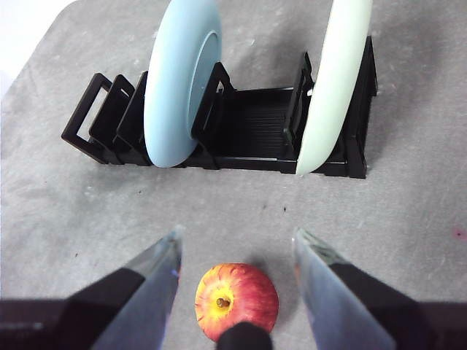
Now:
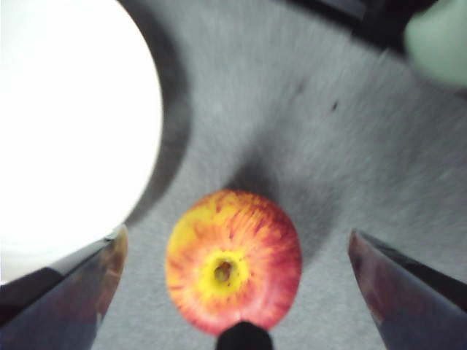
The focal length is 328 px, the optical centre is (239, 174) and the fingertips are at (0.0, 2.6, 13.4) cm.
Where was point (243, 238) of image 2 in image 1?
[225, 278]
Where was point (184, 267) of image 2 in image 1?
[201, 304]
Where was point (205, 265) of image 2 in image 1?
[212, 300]
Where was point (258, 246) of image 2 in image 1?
[233, 279]
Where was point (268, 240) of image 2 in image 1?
[238, 275]
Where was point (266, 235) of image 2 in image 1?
[236, 272]
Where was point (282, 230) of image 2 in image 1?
[245, 269]
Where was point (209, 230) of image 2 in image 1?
[209, 279]
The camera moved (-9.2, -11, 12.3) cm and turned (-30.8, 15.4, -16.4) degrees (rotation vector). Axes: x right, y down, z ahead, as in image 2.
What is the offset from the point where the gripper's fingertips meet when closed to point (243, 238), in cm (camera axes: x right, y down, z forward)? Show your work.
Same point in image 1: (225, 278)
Lens distortion: small
Corrected for the turn = (225, 278) rotated by (30.8, -15.4, 16.4) degrees = (129, 77)
Parallax in y = 77 - 238 = -161 px
Pixels from centre = 77 - 174 = -97 px
Depth = (focal length × move down - pixels from centre × move ahead) / parallax = (328 × (-11) - (-97) × 12.3) / (-161) = (-3608 - (-1193.1)) / (-161) = -2414.9 / (-161) = 15.0 cm
Right of the camera = (x - centre x) × depth / focal length = (243 - 239) × 15.0 / 328 = 0.2 cm
Down from the camera = (y - centre y) × depth / focal length = (238 - 174) × 15.0 / 328 = 2.9 cm
From the fingertips = (right, down, depth) - fingertips = (0.2, 2.9, 15.0) - (0.0, 2.6, 13.4) = (0.2, 0.3, 1.6) cm
Between the fingers? maybe
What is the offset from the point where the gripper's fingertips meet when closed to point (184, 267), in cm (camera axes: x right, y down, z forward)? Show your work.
Same point in image 1: (201, 304)
Lens distortion: small
Corrected for the turn = (201, 304) rotated by (30.8, -15.4, 16.4) degrees = (99, 95)
Parallax in y = 95 - 267 = -172 px
Pixels from centre = 95 - 174 = -79 px
Depth = (focal length × move down - pixels from centre × move ahead) / parallax = (328 × (-11) - (-79) × 12.3) / (-172) = (-3608 - (-971.7)) / (-172) = -2636.3 / (-172) = 15.3 cm
Right of the camera = (x - centre x) × depth / focal length = (184 - 239) × 15.3 / 328 = -2.6 cm
Down from the camera = (y - centre y) × depth / focal length = (267 - 174) × 15.3 / 328 = 4.3 cm
From the fingertips = (right, down, depth) - fingertips = (-2.6, 4.3, 15.3) - (0.0, 2.6, 13.4) = (-2.6, 1.7, 1.9) cm
Between the fingers? no
